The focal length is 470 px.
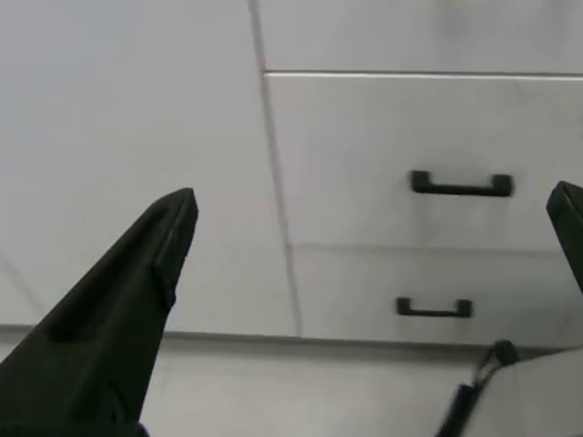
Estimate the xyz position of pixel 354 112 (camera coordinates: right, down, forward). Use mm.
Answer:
(60, -99, 439)

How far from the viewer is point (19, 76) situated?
0.470 meters

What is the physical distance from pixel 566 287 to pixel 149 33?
0.549 meters

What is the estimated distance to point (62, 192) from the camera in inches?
22.21

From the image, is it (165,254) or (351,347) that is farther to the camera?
(351,347)

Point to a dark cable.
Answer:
(467, 404)

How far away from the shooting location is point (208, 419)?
0.749m

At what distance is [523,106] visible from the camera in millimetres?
411

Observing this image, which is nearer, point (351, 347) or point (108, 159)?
point (108, 159)

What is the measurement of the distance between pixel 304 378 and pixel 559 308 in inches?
15.87

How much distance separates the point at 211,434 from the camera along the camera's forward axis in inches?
28.99

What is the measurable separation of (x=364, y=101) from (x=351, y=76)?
1.05 inches

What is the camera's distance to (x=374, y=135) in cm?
45.3

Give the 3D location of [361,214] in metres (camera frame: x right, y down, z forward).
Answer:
(0.079, -0.005, 0.524)

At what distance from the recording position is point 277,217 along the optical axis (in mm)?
545

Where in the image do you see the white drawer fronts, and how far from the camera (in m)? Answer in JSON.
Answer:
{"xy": [460, 152], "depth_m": 0.452}

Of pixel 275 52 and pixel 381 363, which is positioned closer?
pixel 275 52

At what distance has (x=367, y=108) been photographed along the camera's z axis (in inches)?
17.11

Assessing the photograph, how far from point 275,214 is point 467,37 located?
0.271 metres
